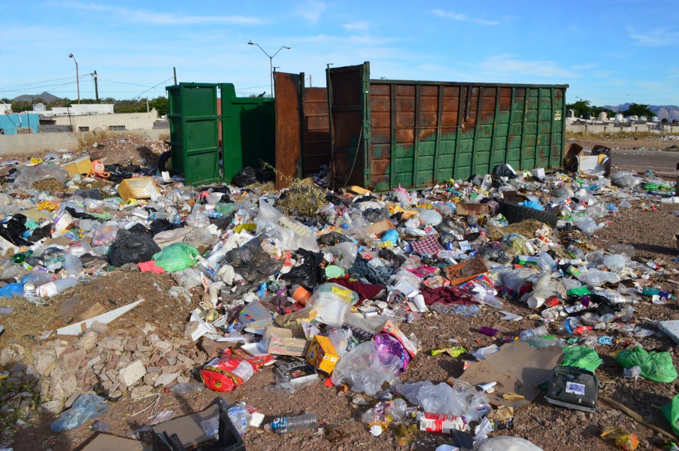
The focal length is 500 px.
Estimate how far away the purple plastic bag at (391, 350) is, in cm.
367.0
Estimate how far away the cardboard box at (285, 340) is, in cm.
376.2
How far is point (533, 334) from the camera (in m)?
4.031
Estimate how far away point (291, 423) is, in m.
2.967
